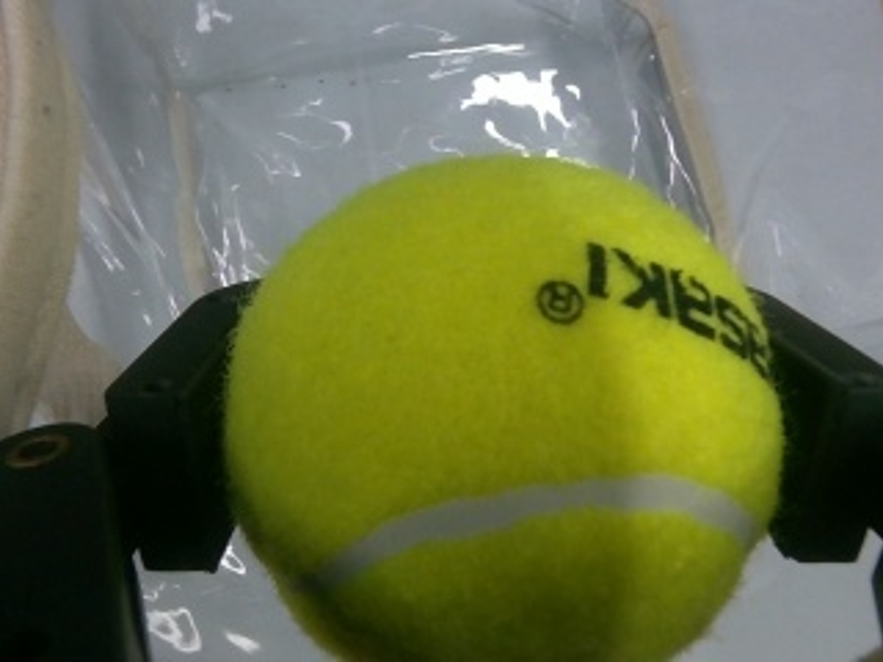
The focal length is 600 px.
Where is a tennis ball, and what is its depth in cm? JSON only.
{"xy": [503, 420], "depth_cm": 5.7}
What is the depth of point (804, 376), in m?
0.078
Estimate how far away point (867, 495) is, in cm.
7.7
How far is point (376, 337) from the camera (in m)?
0.061
